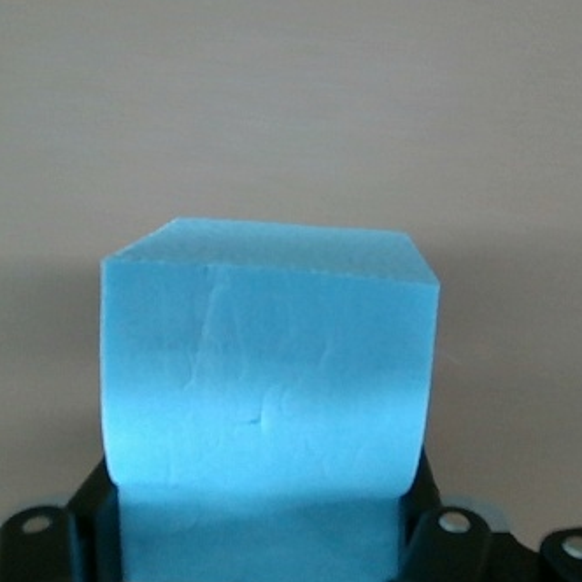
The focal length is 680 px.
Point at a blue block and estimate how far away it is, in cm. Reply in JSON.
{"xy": [265, 347], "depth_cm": 11.8}
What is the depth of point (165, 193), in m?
0.235
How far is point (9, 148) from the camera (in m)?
0.231
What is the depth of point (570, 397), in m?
0.245
